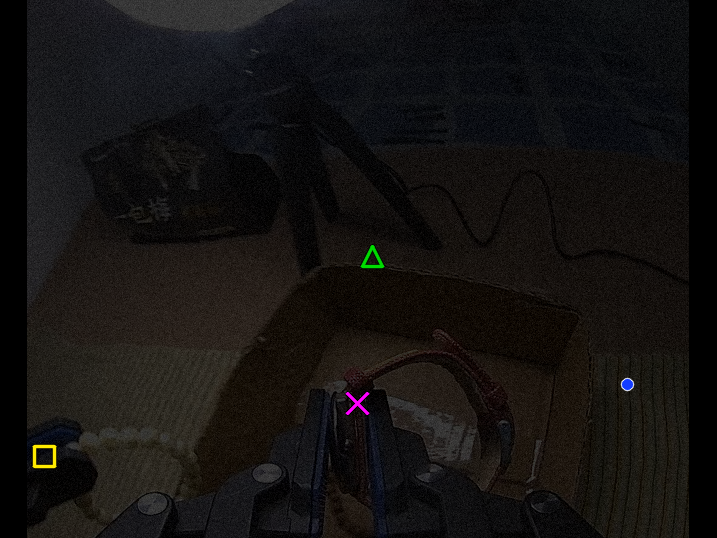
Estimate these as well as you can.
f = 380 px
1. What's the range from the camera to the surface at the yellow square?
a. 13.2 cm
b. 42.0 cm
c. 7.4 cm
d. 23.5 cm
c
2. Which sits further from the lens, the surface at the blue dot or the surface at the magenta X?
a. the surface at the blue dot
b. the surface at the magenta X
a
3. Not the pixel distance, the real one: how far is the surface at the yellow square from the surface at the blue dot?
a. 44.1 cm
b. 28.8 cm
b
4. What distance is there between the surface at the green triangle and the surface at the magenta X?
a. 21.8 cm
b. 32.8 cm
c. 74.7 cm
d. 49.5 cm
a
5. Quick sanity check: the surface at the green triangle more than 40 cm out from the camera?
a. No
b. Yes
a
